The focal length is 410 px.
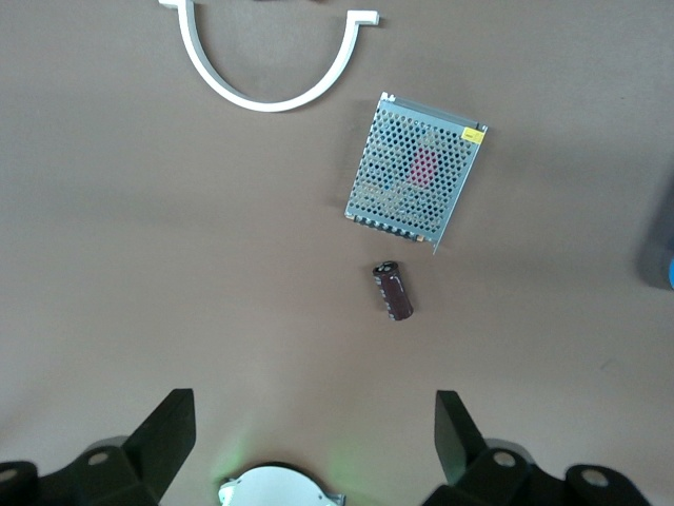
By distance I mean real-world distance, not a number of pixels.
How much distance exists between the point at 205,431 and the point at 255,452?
0.08m

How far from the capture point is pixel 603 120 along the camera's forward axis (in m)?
0.38

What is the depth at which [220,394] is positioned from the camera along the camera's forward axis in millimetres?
566

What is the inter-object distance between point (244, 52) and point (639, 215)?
0.42 meters

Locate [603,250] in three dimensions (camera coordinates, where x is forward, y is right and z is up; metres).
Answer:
(0.427, 0.278, 0.007)

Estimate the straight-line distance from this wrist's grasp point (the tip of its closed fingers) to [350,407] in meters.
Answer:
0.41

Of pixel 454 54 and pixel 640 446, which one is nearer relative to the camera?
pixel 454 54

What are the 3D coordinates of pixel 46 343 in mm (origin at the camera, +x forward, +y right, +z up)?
(567, -412, -120)

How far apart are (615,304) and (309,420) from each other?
0.41 metres

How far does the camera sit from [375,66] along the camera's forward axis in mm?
383

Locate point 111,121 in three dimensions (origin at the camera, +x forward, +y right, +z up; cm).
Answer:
(43.4, -24.6, 14.5)

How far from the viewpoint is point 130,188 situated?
0.46m

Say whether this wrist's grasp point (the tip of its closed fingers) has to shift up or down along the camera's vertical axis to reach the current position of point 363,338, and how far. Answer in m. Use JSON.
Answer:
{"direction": "down", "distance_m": 0.038}

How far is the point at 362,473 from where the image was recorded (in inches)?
23.43

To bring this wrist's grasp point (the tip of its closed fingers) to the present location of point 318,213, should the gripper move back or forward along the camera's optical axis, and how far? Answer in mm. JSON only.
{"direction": "forward", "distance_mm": 283}

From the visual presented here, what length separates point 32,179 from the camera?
0.47 metres

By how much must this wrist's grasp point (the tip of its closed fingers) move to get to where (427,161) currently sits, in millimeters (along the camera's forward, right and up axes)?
(222, 92, 153)

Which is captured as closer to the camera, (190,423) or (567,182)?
(190,423)

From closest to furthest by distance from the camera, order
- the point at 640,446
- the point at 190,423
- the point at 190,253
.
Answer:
the point at 190,423 < the point at 190,253 < the point at 640,446

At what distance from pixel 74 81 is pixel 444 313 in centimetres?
47.4

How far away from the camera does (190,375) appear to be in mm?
560

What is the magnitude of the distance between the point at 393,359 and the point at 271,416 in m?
0.20

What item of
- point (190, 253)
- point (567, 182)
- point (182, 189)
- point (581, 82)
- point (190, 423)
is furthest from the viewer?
point (190, 253)

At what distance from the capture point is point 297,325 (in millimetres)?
507

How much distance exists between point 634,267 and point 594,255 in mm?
45

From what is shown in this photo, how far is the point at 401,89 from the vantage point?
388 millimetres

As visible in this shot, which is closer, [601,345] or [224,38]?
[224,38]
